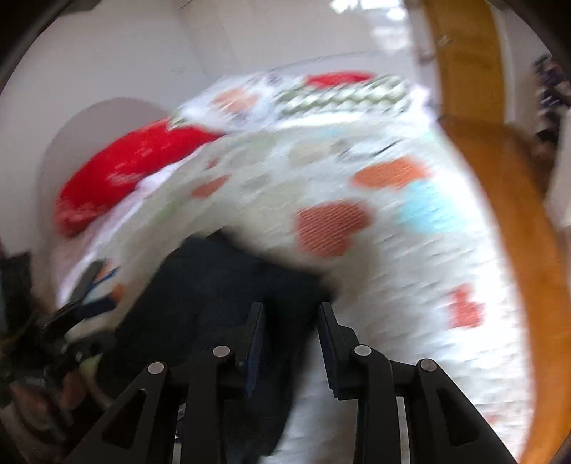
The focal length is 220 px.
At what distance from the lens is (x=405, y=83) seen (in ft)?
1.267

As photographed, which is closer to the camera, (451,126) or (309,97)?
(309,97)

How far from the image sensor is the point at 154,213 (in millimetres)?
442

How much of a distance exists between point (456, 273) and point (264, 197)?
268mm

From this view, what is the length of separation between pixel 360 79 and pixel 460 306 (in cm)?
117.9

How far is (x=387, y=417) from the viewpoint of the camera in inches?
1.71

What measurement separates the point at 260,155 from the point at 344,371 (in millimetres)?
457

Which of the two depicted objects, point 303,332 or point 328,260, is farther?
point 328,260

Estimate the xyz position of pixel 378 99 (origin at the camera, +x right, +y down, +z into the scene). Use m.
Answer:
(0.240, -0.402, 0.437)

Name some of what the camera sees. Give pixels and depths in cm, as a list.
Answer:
- blurred pants (213, 285): 19.7 cm

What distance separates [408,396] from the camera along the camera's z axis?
0.060m

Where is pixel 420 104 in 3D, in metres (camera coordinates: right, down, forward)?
(0.533, -0.590, 0.604)

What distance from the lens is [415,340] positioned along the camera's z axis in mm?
133

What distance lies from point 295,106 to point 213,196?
40.2 centimetres

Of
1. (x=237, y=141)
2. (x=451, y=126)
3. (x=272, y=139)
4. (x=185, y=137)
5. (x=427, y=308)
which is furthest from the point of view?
(x=451, y=126)

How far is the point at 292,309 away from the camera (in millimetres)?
166

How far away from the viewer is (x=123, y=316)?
0.242 metres

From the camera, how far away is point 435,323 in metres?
0.135
